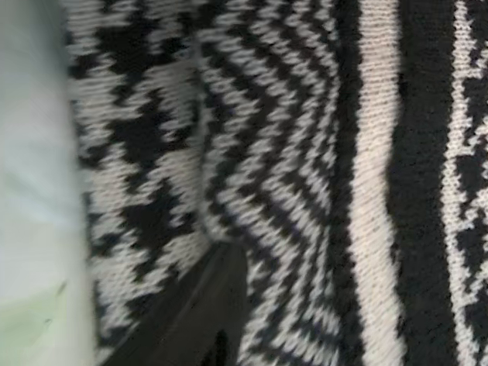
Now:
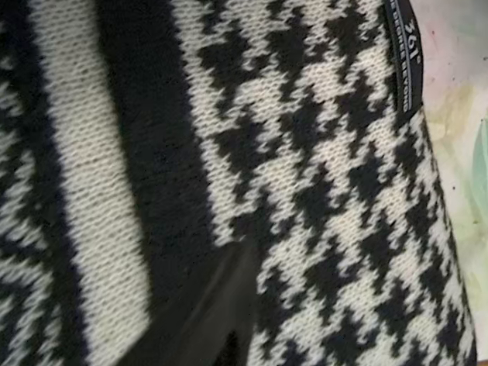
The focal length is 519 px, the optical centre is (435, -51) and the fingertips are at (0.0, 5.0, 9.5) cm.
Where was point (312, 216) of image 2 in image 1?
out of view
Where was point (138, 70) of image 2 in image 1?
out of view
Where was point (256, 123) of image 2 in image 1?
out of view
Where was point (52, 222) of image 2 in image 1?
[347, 28]
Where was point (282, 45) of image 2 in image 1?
out of view
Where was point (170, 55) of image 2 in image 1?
out of view
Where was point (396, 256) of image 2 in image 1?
out of view
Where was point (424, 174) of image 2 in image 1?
out of view
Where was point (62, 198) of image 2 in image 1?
[358, 9]
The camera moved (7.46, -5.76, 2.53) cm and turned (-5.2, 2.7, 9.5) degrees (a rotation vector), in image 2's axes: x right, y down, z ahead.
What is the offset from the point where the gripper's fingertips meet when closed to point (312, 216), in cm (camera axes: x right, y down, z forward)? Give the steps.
In image 1: out of view, so can't triangulate
Depth by eye ≈ 18.7 cm
Right of the camera ≈ -4.4 cm
Down from the camera ≈ 9.0 cm
Offset = (right, down, depth) - fingertips = (-4.4, 9.0, 18.7) - (0.0, 5.0, 9.5) = (-4.4, 4.0, 9.2) cm
Between the fingers? no
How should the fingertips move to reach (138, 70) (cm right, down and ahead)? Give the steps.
In image 1: out of view, so can't triangulate
Depth by eye ≈ 15.7 cm
Right of the camera ≈ -9.0 cm
Down from the camera ≈ 3.4 cm
Offset = (right, down, depth) - fingertips = (-9.0, 3.4, 15.7) - (0.0, 5.0, 9.5) = (-9.0, -1.6, 6.2) cm
Between the fingers? no
